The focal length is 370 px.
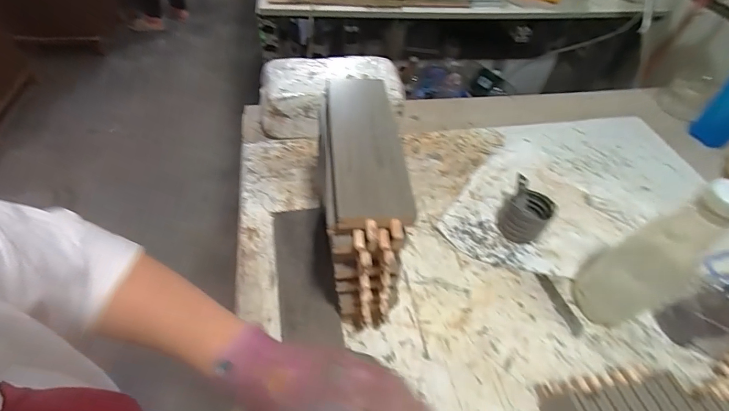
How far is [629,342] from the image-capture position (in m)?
0.47

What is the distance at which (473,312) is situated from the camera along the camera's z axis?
481 mm

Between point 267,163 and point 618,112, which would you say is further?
point 618,112

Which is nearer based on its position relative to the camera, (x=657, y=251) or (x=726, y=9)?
(x=657, y=251)

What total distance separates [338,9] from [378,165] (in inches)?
42.38

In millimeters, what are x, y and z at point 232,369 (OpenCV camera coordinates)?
(-105, 131, 295)

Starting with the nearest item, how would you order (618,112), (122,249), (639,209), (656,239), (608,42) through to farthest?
(122,249), (656,239), (639,209), (618,112), (608,42)

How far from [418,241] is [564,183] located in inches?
11.72

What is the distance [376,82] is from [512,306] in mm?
340

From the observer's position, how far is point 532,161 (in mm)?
655

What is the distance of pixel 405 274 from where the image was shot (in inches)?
20.24

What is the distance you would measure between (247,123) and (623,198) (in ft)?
2.21

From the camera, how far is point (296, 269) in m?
0.46

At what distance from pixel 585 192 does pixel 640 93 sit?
1.372 feet

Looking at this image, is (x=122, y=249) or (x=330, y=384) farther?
(x=122, y=249)

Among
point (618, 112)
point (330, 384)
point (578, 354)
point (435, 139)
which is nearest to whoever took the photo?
point (330, 384)

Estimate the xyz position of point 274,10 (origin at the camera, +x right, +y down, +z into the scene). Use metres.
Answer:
(-0.292, -0.633, 1.200)

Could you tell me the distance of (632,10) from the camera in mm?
1202

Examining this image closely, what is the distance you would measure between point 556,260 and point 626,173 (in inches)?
11.34

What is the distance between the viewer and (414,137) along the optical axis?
0.71 m

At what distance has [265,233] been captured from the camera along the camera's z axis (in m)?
0.54

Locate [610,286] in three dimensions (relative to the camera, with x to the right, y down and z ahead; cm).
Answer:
(30.3, 10.0, 45.4)

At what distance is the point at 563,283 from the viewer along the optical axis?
1.699 ft
